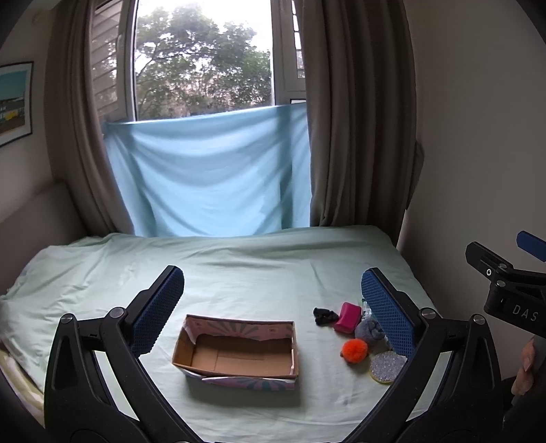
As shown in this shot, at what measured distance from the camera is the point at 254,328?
0.528 metres

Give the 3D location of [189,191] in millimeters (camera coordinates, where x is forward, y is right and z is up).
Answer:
(1109, -468, 163)

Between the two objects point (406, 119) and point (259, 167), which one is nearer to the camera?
point (406, 119)

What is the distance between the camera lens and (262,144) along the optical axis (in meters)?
1.024

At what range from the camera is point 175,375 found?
1.391ft

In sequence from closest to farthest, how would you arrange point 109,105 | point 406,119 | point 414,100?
point 414,100
point 406,119
point 109,105

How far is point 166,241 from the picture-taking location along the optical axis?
990 millimetres

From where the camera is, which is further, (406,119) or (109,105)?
(109,105)

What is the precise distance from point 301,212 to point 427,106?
0.888 metres

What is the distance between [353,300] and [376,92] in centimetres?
89.1

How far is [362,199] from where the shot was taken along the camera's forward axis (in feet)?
3.298

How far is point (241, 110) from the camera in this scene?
0.947m

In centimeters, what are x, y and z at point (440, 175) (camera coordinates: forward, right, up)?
(67.1, 71.6, 18.7)

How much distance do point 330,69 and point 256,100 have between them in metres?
0.435

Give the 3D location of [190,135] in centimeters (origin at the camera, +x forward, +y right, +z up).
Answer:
(96.6, -42.6, 44.0)

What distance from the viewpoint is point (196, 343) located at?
1.720 feet

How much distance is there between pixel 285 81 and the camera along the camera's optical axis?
2.991 ft

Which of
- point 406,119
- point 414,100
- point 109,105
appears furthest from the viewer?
point 109,105

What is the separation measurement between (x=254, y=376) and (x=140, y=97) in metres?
1.420

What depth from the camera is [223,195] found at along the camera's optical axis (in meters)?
1.133

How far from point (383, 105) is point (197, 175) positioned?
3.325 ft

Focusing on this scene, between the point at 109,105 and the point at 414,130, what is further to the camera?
the point at 109,105

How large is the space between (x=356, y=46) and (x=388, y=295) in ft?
3.404
